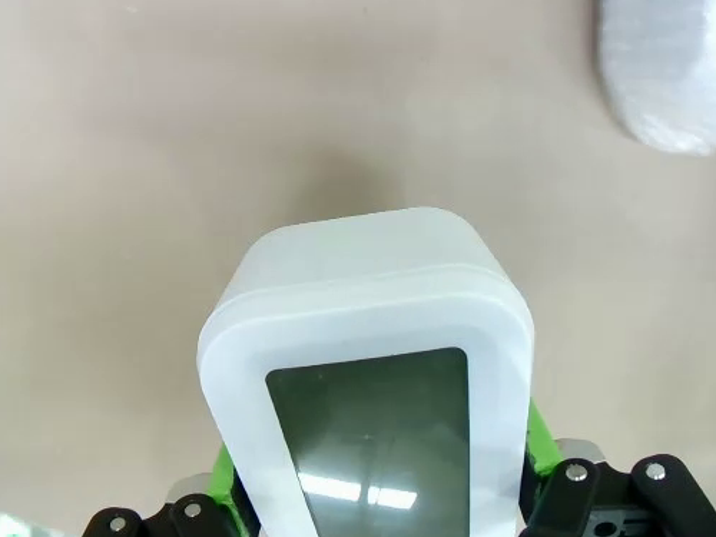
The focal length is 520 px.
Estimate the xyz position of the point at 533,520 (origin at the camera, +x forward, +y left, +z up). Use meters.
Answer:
(0.089, -0.034, -0.049)

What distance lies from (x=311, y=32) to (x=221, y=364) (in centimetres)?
13.8

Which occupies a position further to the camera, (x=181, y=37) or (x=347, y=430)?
(x=181, y=37)

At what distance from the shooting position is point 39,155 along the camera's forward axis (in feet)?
0.624

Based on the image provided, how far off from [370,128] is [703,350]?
0.761 feet

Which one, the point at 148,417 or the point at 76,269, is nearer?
the point at 76,269

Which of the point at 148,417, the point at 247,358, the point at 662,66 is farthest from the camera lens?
the point at 148,417

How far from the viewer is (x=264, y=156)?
20.0 centimetres

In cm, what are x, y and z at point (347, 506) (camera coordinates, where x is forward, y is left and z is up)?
(11.5, 0.2, -5.7)

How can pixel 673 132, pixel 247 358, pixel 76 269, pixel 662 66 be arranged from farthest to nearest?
pixel 76 269
pixel 673 132
pixel 662 66
pixel 247 358

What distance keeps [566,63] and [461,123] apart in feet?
0.175

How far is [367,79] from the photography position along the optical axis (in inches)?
7.53

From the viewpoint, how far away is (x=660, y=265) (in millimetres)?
233

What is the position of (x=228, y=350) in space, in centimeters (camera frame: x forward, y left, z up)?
(9.5, 2.4, -1.5)

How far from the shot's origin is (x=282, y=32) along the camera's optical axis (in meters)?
0.182

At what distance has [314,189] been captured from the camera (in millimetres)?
206

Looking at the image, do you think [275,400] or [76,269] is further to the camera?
[76,269]

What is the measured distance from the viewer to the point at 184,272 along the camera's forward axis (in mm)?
216

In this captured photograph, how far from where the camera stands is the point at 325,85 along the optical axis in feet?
0.626

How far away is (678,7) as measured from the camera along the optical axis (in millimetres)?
131

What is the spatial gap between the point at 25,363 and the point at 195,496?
0.183 meters

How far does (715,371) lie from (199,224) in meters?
0.304

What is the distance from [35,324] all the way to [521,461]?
225 millimetres
